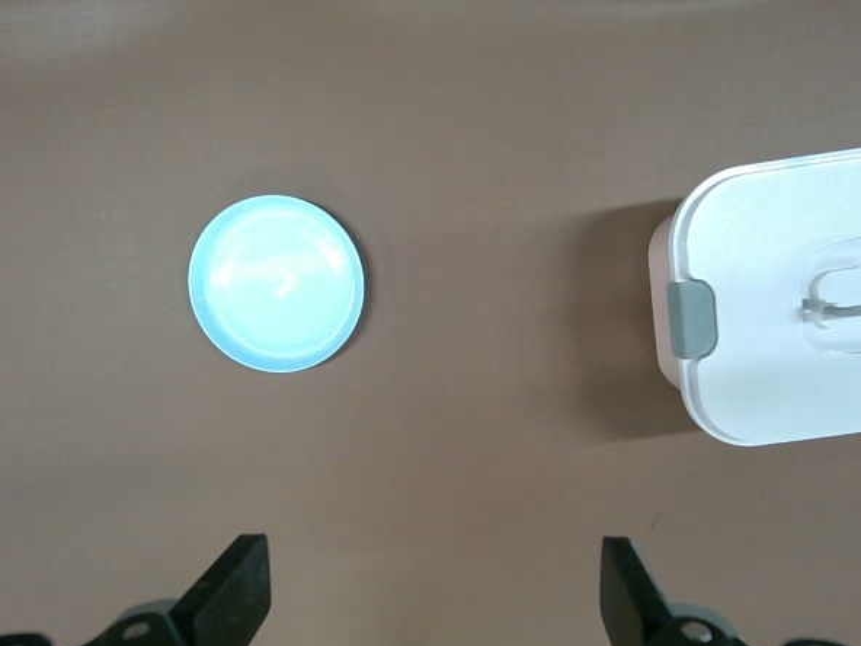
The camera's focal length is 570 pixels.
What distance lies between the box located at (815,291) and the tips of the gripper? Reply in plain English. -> The box located at (815,291) lies roughly 44.1 centimetres from the fingertips.
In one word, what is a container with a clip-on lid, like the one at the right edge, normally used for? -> Storage
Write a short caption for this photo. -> Gripper above a tabletop with two items
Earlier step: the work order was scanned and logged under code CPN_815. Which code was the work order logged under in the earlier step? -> The work order was logged under code CPN_815.
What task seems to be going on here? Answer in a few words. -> Probably picking up an object
